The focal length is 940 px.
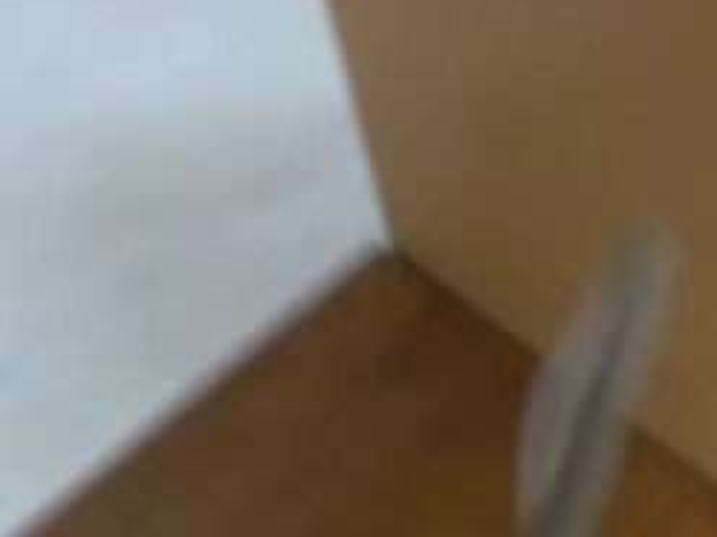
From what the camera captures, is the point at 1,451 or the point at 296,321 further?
the point at 296,321

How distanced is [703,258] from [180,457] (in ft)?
1.210

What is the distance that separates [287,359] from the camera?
0.677 m

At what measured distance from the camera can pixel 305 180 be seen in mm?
659

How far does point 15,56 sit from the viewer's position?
459 mm

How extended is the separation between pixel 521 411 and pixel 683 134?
267 mm

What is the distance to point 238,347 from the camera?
689 mm

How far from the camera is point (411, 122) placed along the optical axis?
0.585 metres

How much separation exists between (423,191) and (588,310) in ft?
0.499

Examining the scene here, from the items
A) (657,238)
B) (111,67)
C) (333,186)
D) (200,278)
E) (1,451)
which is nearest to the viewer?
(657,238)

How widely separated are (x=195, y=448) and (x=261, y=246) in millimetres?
148

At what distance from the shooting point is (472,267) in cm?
64.4

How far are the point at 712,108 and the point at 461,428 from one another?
0.301 m

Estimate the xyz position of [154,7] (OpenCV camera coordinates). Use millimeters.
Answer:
(-107, -137, 502)

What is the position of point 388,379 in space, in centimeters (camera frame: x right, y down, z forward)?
(2.1, 7.8, 65.4)

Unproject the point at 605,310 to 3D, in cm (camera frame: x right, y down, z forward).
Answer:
(13.4, 2.3, 50.8)

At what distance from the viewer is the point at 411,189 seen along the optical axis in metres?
0.639

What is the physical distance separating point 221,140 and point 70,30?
0.427 feet

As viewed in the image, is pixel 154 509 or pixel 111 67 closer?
pixel 111 67

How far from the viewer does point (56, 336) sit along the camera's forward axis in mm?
567

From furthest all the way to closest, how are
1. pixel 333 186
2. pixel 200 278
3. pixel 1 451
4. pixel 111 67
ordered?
pixel 333 186 > pixel 200 278 > pixel 1 451 > pixel 111 67

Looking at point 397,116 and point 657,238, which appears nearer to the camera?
point 657,238

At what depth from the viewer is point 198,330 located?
0.659 meters
